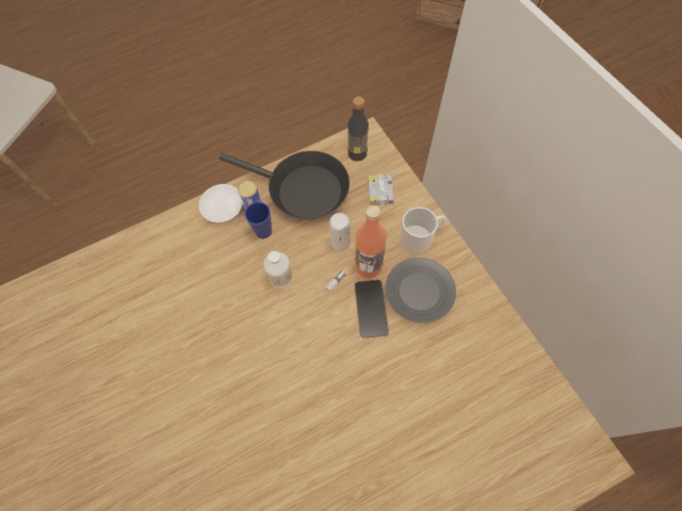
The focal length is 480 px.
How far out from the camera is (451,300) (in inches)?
50.40

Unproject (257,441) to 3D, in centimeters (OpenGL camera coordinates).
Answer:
(-20.3, -45.0, -115.5)

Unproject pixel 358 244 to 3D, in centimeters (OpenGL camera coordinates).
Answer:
(4.2, 2.8, -117.3)

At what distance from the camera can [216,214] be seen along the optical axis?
1.420m

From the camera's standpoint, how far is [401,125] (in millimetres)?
2565

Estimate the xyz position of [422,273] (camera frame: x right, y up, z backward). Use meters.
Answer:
(0.221, -0.047, -1.328)

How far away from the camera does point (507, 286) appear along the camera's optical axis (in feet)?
6.208

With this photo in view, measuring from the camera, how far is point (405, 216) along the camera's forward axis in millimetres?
1303

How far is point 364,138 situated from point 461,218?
2.412 feet

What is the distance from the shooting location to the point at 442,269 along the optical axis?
131.7 centimetres

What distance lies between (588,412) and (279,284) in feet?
2.668

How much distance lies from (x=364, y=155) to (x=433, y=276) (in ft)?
1.426

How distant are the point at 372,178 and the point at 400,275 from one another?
31.2 centimetres

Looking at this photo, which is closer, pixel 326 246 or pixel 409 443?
pixel 409 443

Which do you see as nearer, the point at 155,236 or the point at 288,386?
the point at 288,386

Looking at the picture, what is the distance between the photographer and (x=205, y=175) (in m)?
2.461

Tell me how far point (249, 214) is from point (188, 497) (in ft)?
2.380

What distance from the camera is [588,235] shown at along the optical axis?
4.408ft

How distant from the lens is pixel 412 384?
1.207 meters

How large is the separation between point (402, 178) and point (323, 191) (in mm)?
241
